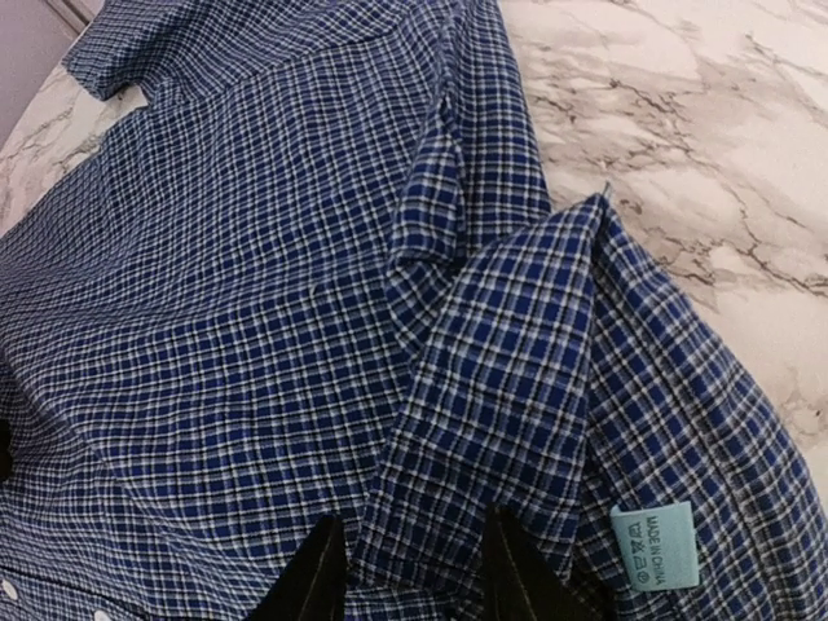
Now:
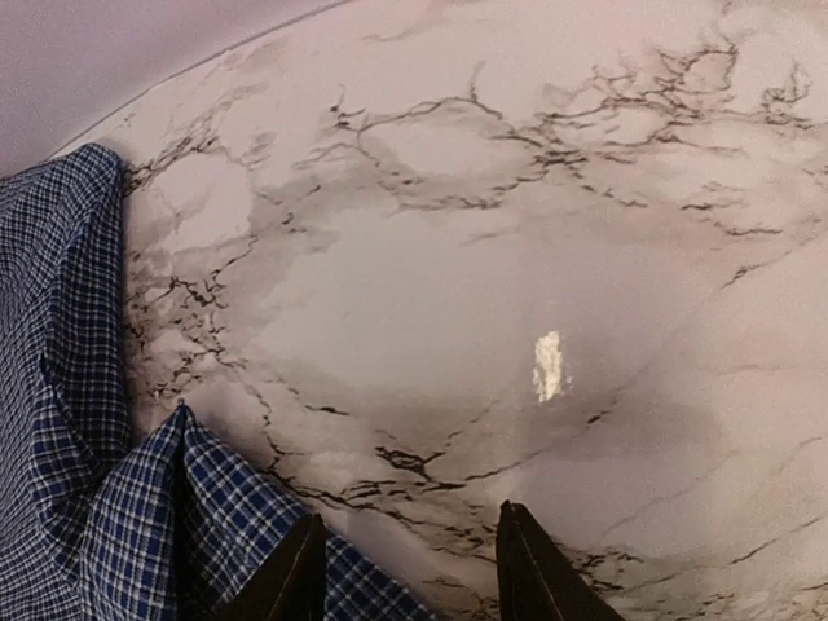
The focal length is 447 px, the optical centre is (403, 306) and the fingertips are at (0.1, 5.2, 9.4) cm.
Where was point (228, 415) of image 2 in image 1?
[703, 201]
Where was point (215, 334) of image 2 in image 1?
[681, 136]
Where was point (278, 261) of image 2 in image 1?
[734, 111]
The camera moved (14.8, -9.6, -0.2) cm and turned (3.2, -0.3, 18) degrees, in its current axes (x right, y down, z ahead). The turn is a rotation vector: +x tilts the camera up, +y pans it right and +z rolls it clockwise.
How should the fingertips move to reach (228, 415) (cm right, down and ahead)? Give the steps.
In image 1: (703, 201)
Lens distortion: too large to triangulate
Depth by eye: about 13.4 cm
Right of the camera: about -5.7 cm
Down from the camera: about 3.5 cm
From the fingertips = (right, down, depth) - fingertips = (-5.7, 3.5, 13.4) - (0.1, 5.2, 9.4) = (-5.8, -1.7, 4.0) cm
Is that point where the fingertips would close? no
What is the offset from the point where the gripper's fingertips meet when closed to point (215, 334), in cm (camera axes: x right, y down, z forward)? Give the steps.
In image 1: (681, 136)
Lens distortion: too large to triangulate
Depth by eye: about 14.5 cm
Right of the camera: about -6.5 cm
Down from the camera: about 1.0 cm
From the fingertips = (right, down, depth) - fingertips = (-6.5, 1.0, 14.5) - (0.1, 5.2, 9.4) = (-6.6, -4.2, 5.1) cm
Is that point where the fingertips would close? no
